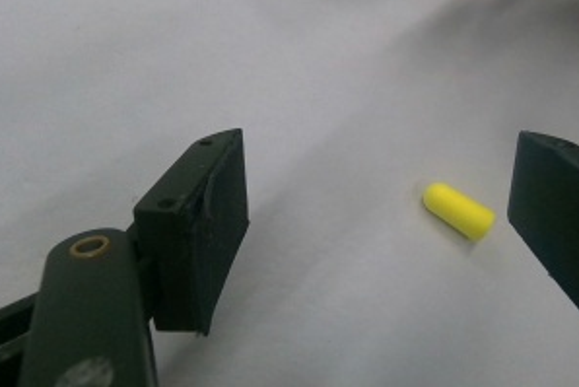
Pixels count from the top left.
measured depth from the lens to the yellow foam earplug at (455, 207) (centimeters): 14.8
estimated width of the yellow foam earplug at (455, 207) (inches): 0.4
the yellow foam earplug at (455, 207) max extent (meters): 0.025
